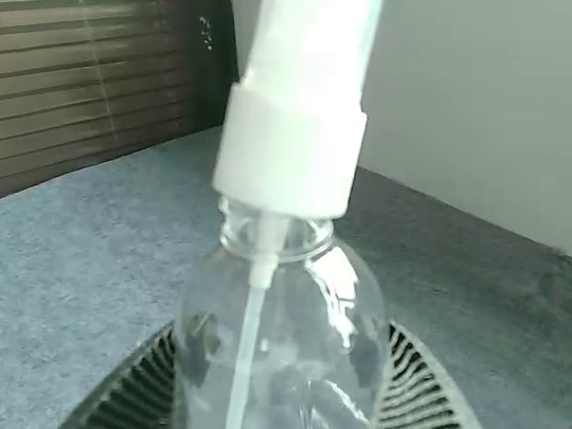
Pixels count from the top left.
### camera to the bottle at (285,282) distance pls
90 mm

### Depth of the surface at (191,6) from the viewer?
635 mm

### Of the surface at (131,289) and the surface at (289,298), which has the smaller depth?
the surface at (289,298)

### How far off is the surface at (43,393) from whoever took this picture?
313 mm

### What's the distance between the bottle at (285,282) and the surface at (131,289)?
338 mm

